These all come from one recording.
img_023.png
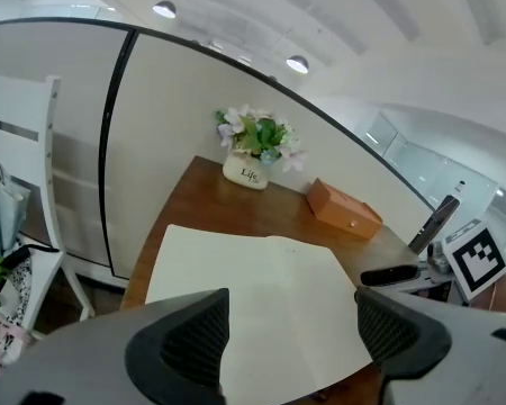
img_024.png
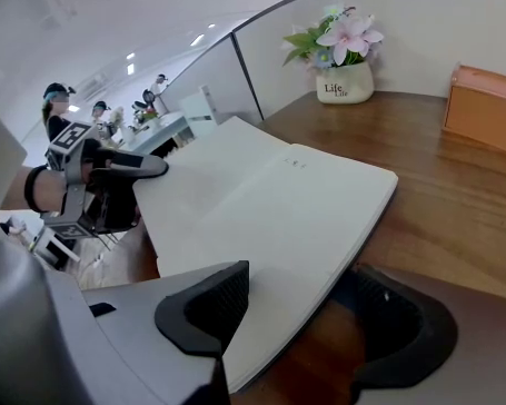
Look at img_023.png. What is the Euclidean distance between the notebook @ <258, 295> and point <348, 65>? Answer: 5.055 metres
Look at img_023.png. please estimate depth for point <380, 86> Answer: 2.116 metres
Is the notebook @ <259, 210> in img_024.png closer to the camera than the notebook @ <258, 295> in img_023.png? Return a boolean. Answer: True
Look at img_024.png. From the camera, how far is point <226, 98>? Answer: 0.769 metres
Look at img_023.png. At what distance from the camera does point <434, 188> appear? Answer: 2.261 metres
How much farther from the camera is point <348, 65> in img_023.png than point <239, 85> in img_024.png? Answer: 2.434 metres
